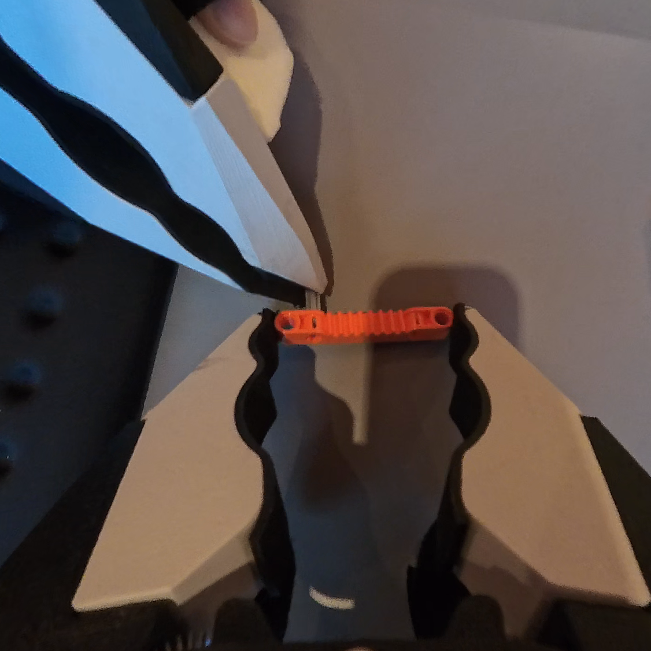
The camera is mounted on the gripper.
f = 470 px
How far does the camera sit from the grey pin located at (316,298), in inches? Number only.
6.0
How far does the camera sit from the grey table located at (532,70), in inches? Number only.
6.8
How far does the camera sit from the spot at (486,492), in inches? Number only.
2.9
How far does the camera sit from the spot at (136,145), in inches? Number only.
4.5
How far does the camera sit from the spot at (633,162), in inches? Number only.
6.3
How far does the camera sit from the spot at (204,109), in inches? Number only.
4.0
